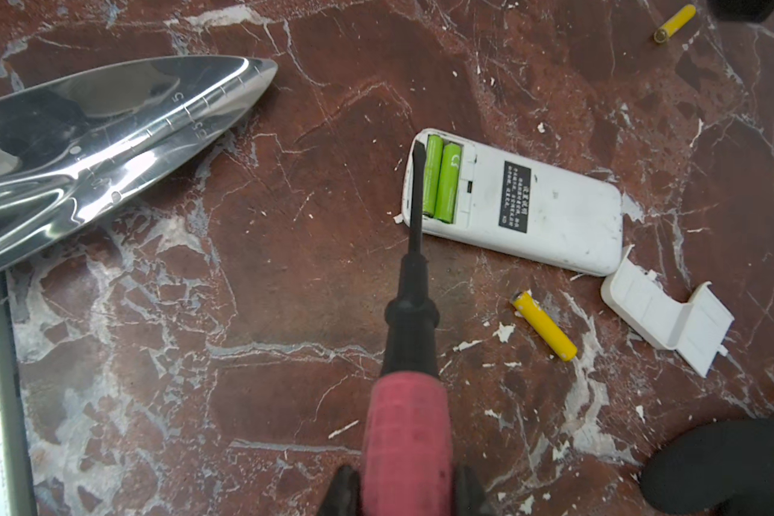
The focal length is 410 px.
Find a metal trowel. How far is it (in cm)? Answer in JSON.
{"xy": [11, 171], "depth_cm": 17.6}
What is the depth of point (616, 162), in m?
0.276
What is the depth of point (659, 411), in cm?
24.3
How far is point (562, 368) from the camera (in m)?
0.233
